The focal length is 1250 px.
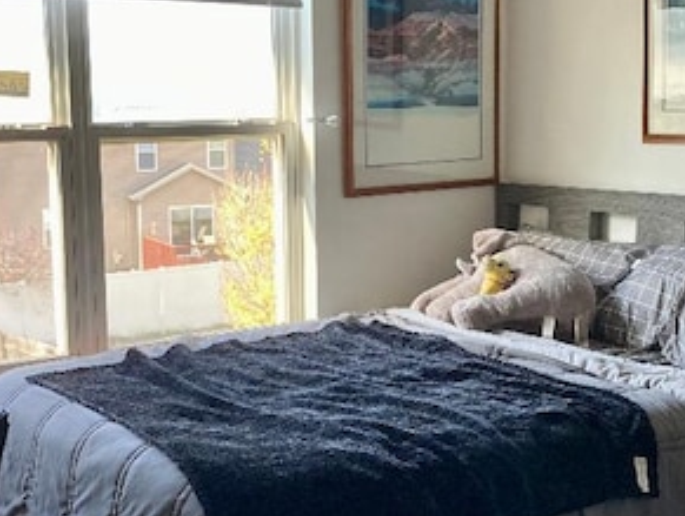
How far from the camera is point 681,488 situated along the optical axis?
9.77 ft

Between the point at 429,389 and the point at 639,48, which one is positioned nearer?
the point at 429,389

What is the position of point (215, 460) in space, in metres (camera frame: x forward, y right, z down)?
(2.54, -0.26, 0.41)

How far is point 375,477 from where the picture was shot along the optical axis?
8.30ft

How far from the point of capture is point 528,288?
3.83 m

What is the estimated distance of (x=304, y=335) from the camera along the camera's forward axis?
151 inches

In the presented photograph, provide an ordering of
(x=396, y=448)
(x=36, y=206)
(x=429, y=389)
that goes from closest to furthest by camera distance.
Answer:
(x=396, y=448), (x=429, y=389), (x=36, y=206)

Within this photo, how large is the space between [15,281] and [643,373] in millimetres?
1868

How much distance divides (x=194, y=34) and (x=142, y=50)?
20 cm

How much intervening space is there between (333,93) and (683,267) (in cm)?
135

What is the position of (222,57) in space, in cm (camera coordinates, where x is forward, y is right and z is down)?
(414, -39, -66)

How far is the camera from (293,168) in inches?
170

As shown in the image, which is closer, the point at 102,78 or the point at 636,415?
the point at 636,415

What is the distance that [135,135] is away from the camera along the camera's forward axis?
3.94 meters

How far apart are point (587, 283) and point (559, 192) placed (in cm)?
68

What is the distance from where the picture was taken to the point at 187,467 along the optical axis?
8.23 feet

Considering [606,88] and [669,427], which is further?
[606,88]

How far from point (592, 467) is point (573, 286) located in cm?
106

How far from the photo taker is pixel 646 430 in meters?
2.92

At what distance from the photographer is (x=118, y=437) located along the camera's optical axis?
2762 millimetres

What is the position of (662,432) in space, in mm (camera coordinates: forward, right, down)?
(2961, 760, 413)

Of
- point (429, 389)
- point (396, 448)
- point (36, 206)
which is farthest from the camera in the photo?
point (36, 206)

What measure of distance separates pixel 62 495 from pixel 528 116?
2.45 m
